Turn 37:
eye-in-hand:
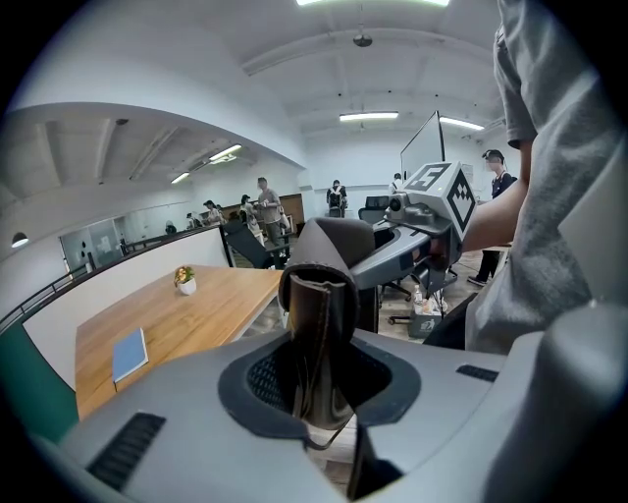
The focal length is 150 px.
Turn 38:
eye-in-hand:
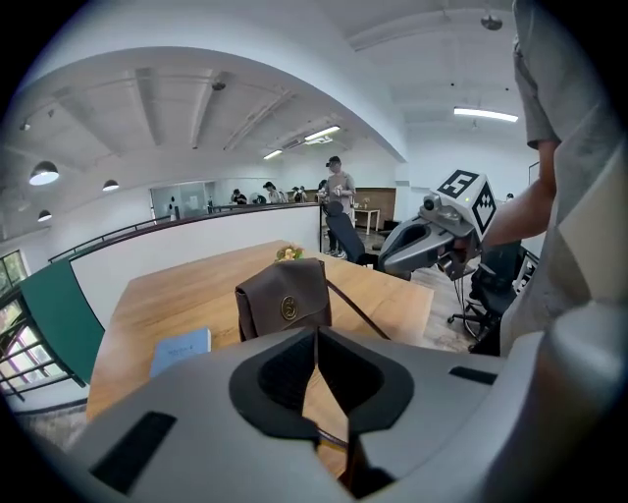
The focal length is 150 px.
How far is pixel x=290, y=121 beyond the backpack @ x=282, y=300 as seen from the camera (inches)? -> 130.9
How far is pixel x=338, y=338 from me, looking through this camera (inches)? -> 3.3
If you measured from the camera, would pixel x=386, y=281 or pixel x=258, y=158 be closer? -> pixel x=386, y=281
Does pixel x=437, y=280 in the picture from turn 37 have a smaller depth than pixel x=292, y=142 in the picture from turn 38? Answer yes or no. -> Yes.
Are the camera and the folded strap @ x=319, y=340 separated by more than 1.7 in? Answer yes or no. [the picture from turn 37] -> Yes.
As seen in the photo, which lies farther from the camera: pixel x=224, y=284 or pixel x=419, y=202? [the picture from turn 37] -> pixel x=224, y=284
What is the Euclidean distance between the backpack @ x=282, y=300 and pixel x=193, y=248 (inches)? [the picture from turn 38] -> 32.3
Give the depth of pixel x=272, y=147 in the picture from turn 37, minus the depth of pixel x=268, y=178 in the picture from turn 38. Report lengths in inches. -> -131.4
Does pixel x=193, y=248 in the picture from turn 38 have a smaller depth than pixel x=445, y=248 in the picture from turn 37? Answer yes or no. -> No.
